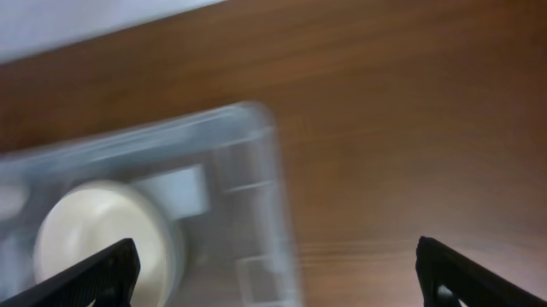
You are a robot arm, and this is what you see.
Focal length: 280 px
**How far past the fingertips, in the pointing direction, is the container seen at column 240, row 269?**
226 millimetres

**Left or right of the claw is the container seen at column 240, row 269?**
left

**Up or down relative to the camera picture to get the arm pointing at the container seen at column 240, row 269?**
down

